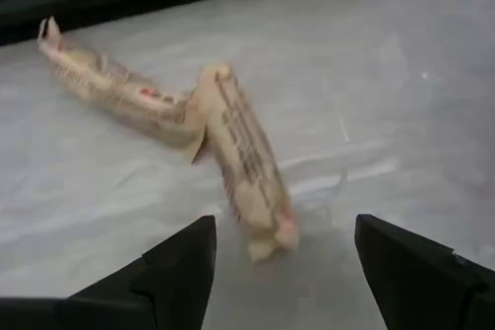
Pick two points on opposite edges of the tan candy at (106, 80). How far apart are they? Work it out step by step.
True span ~ 7.8 cm
Edge pixels: (38, 41), (203, 137)
Span in pixels = sqrt((203 - 38)**2 + (137 - 41)**2) = 191 px
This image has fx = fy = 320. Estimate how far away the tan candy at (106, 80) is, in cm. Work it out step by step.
Distance = focal length * true span / span in pixels = 320 * 7.8 / 191 = 13.1 cm
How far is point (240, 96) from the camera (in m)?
0.132
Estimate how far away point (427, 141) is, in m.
0.146
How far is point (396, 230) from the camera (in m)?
0.091
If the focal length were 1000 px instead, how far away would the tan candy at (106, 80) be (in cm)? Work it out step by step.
Distance = focal length * true span / span in pixels = 1000 * 7.8 / 191 = 40.8 cm
